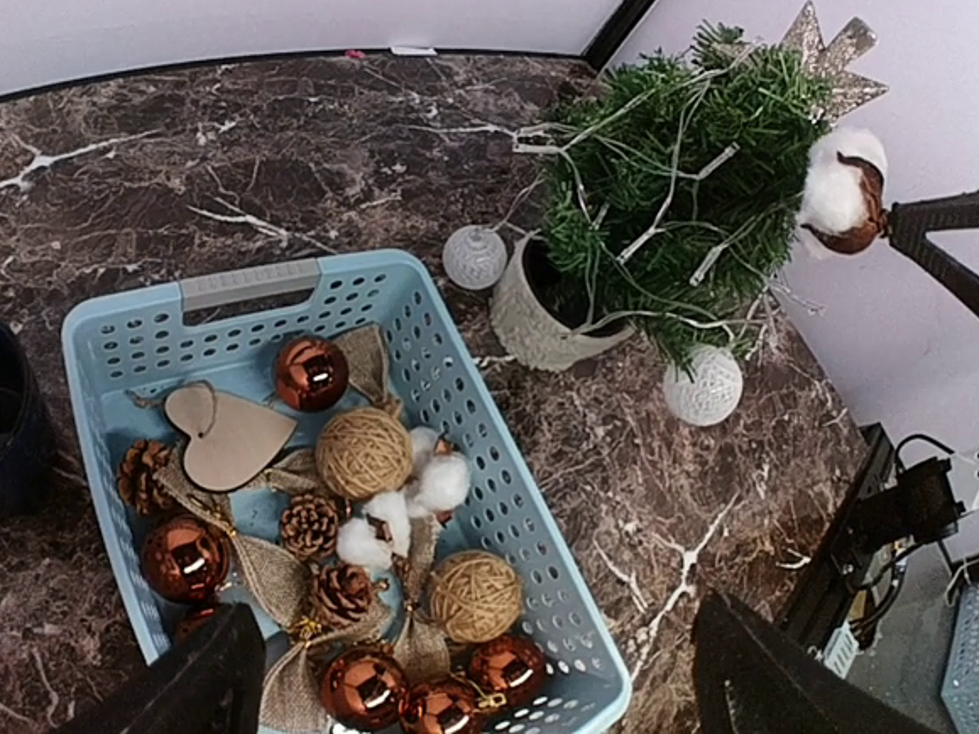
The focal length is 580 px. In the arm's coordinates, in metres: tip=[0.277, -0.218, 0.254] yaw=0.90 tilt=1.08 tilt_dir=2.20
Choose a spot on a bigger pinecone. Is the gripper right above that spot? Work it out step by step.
Bigger pinecone: pixel (342, 586)
Where the gripper would land: (286, 656)
Gap right in the image ≈ 0.025 m
Gap up in the image ≈ 0.040 m
Image right, in the arm's axes = (cos(yaw), sin(yaw)) = (cos(0.90), sin(0.90)) = (0.622, 0.783)
Image up, in the arm's axes = (-sin(yaw), cos(yaw)) = (-0.783, 0.622)
Move = gap right × image right + gap up × image up = 0.025 × (0.622, 0.783) + 0.040 × (-0.783, 0.622) = (-0.016, 0.044) m
New position = tip + move = (0.277, -0.218) + (-0.016, 0.044) = (0.261, -0.174) m
Distance to move = √((-0.016)² + 0.044²) = 0.047 m
Lined up (within 0.02 m)? 0.047 ≥ 0.02, so no
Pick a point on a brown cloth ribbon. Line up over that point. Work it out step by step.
Brown cloth ribbon: pixel (421, 653)
Where the gripper would land: (286, 656)
Gap right in the image ≈ 0.080 m
Gap up in the image ≈ 0.009 m
Image right, in the arm's axes = (cos(yaw), sin(yaw)) = (cos(0.90), sin(0.90)) = (0.622, 0.783)
Image up, in the arm's axes = (-sin(yaw), cos(yaw)) = (-0.783, 0.622)
Move = gap right × image right + gap up × image up = 0.080 × (0.622, 0.783) + 0.009 × (-0.783, 0.622) = (0.043, 0.068) m
New position = tip + move = (0.277, -0.218) + (0.043, 0.068) = (0.320, -0.150) m
Distance to move = √(0.043² + 0.068²) = 0.080 m
Lined up before moving (within 0.02 m)? 0.080 ≥ 0.02, so no
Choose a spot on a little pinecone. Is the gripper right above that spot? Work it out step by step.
Little pinecone: pixel (147, 455)
Where the gripper would land: (286, 656)
Gap right in the image ≈ -0.087 m
Gap up in the image ≈ 0.090 m
Image right, in the arm's axes = (cos(yaw), sin(yaw)) = (cos(0.90), sin(0.90)) = (0.622, 0.783)
Image up, in the arm's axes = (-sin(yaw), cos(yaw)) = (-0.783, 0.622)
Move = gap right × image right + gap up × image up = -0.087 × (0.622, 0.783) + 0.090 × (-0.783, 0.622) = (-0.125, -0.012) m
New position = tip + move = (0.277, -0.218) + (-0.125, -0.012) = (0.152, -0.230) m
Distance to move = √((-0.125)² + (-0.012)²) = 0.126 m
Lined up (within 0.02 m)? 0.126 ≥ 0.02, so no
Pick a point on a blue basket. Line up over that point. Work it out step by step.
Blue basket: pixel (129, 340)
Where the gripper would land: (286, 656)
Gap right in the image ≈ -0.110 m
Gap up in the image ≈ 0.141 m
Image right, in the arm's axes = (cos(yaw), sin(yaw)) = (cos(0.90), sin(0.90)) = (0.622, 0.783)
Image up, in the arm's axes = (-sin(yaw), cos(yaw)) = (-0.783, 0.622)
Move = gap right × image right + gap up × image up = -0.110 × (0.622, 0.783) + 0.141 × (-0.783, 0.622) = (-0.179, 0.002) m
New position = tip + move = (0.277, -0.218) + (-0.179, 0.002) = (0.098, -0.216) m
Distance to move = √((-0.179)² + 0.002²) = 0.179 m
Lined up before moving (within 0.02 m)? 0.179 ≥ 0.02, so no
